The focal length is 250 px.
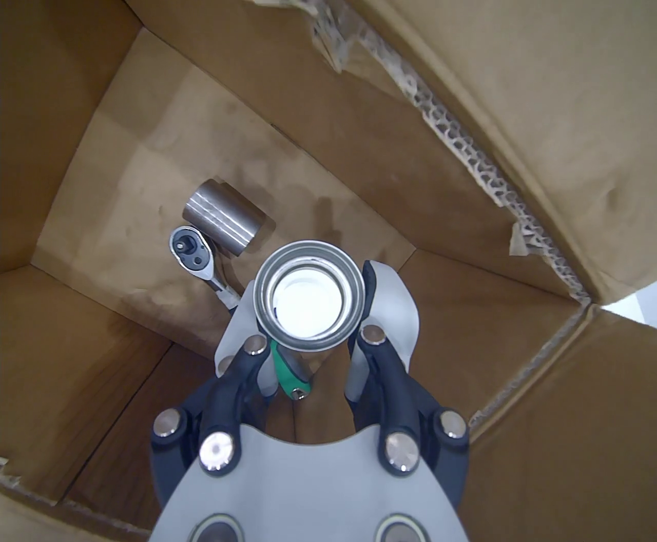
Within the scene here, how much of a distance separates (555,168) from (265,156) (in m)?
0.187

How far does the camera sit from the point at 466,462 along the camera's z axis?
0.063m

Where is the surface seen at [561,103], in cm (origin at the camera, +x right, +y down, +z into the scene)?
(7.0, -5.0, 6.5)

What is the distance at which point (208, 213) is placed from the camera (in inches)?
7.12

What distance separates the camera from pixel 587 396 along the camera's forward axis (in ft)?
0.305

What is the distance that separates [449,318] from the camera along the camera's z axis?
0.170 metres

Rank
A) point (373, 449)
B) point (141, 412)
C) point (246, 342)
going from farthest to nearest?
point (141, 412) → point (246, 342) → point (373, 449)

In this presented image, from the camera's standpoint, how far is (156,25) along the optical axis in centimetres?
14.4

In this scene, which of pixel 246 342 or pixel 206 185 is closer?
pixel 246 342

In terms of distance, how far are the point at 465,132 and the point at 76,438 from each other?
240 mm

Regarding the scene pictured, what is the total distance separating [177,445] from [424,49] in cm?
12.1

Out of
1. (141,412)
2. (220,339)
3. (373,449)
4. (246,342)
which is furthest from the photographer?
(220,339)

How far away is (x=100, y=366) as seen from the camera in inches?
6.93

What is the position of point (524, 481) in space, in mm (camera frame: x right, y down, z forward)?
(82, 83, 94)

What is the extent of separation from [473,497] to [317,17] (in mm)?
189

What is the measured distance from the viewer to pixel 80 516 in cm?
10.8

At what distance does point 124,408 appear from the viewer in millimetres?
165

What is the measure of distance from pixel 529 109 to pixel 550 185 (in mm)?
27

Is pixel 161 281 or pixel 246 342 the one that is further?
pixel 161 281

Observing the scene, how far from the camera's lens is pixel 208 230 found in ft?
0.608

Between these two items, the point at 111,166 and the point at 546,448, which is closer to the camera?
the point at 546,448

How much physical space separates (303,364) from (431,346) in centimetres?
14.0

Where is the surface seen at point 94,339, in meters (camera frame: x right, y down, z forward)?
(-0.178, 0.051, 0.189)
